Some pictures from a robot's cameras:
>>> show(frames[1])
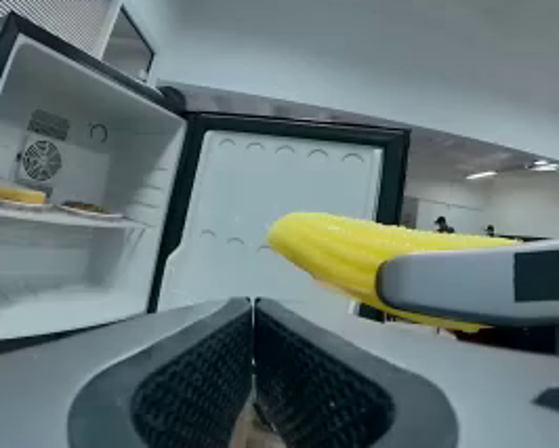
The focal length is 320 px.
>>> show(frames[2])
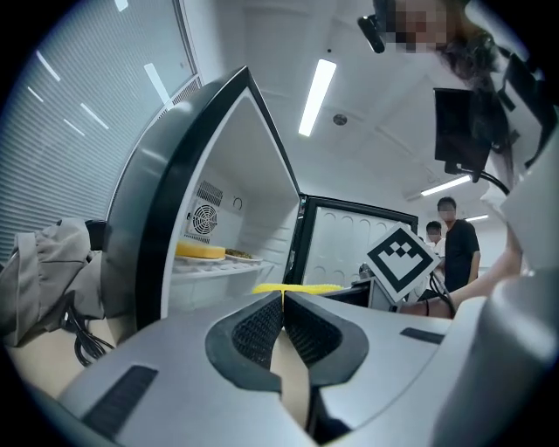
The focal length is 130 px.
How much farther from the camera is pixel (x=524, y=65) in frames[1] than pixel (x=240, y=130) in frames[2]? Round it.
8 feet
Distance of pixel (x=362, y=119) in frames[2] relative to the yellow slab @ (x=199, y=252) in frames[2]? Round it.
9 feet
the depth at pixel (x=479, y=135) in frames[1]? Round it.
9 feet
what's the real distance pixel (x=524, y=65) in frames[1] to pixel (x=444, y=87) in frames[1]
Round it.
3 feet
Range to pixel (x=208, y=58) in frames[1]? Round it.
9 feet
